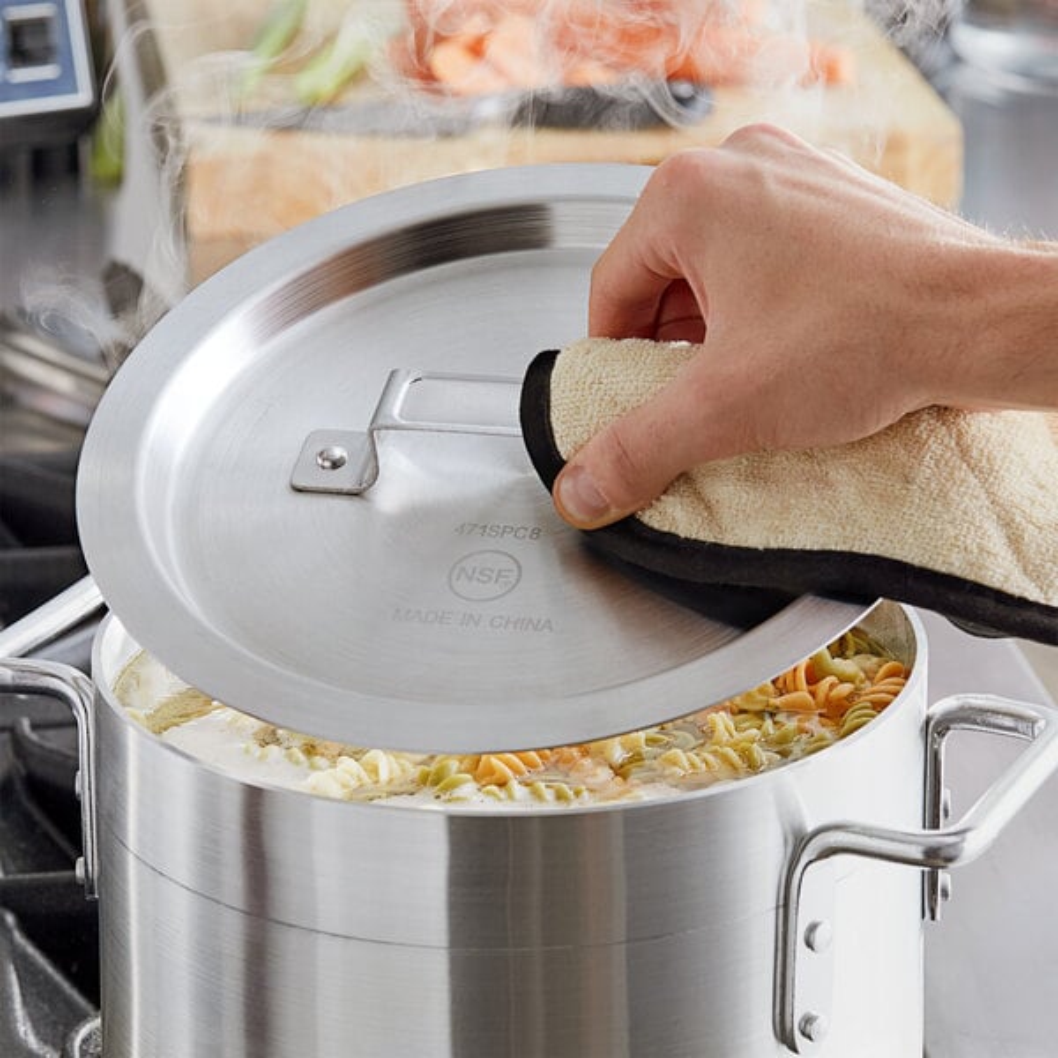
- What's the distance from my viewpoint to the lid handle at [408, 413]?
- about 0.797m
- What is the depth separation between the spot at [866, 843] and the spot at [506, 196], the farther of the two?
- about 0.128m
- What distance is the aluminum pot lid at [395, 489] from the camera at?
- about 0.781m
- Judge whether the spot at [244, 543] lies more than 2m away from the camera. (Y/N)
- N
- Report the depth value at the spot at [397, 420].
- about 0.782m
